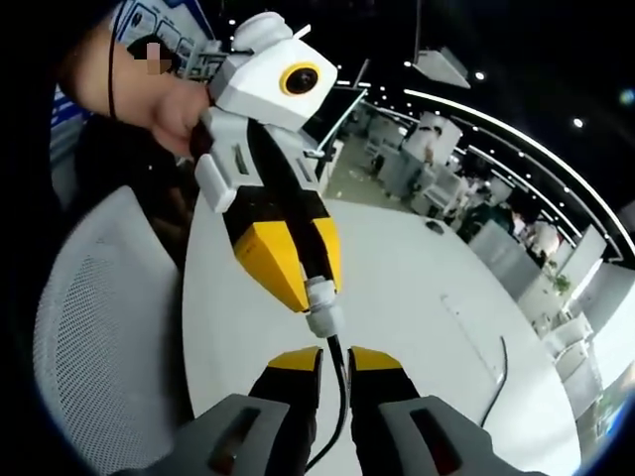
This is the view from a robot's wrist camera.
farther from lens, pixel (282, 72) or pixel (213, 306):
pixel (213, 306)
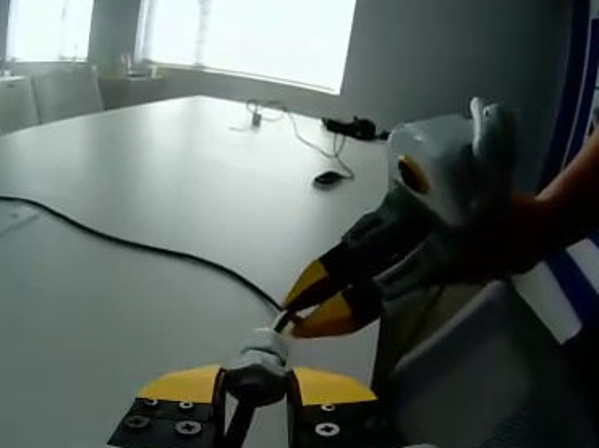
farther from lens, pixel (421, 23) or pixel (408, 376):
pixel (421, 23)
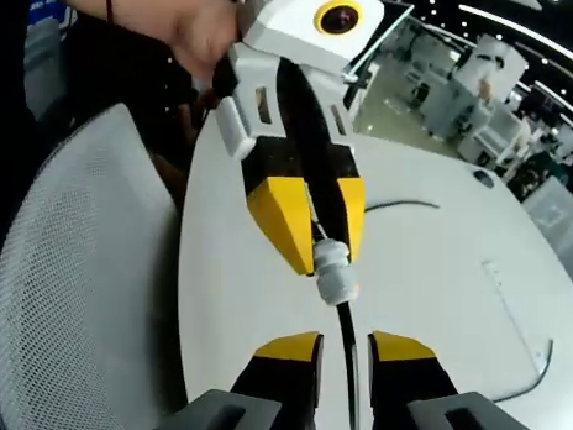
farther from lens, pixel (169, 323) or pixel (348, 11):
pixel (169, 323)
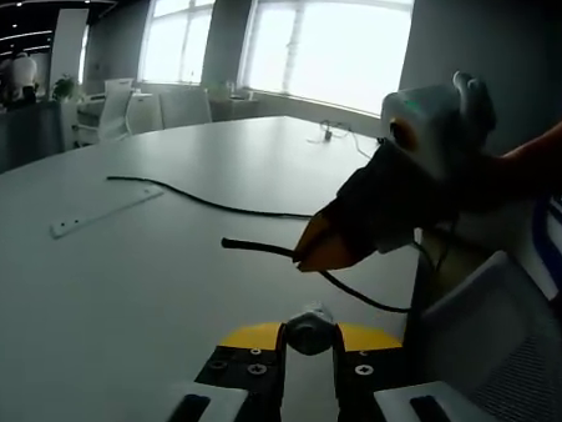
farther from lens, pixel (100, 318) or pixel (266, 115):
pixel (266, 115)
